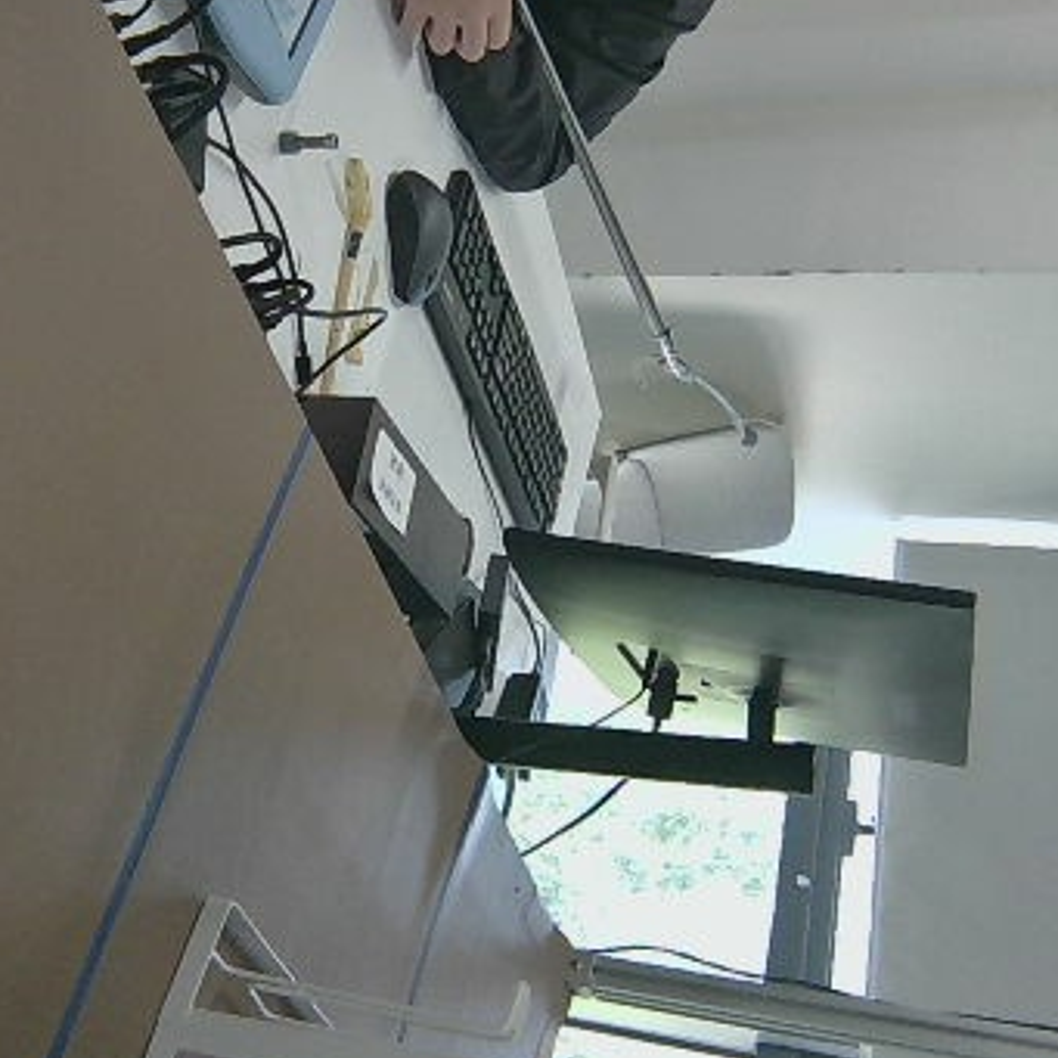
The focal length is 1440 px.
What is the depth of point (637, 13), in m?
1.320
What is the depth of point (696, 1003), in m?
1.299
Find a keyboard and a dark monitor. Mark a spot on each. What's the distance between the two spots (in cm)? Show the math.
Keyboard: pixel (476, 321), depth ≈ 131.6 cm
Dark monitor: pixel (864, 659), depth ≈ 104.1 cm
Difference across the image ≈ 37.5 cm
Depth difference = 131.6 - 104.1 = 27.5 cm
Straight-line distance = √(difference across the image² + depth difference²) = √(37.5² + 27.5²) = 46.5 cm
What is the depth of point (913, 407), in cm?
248.7
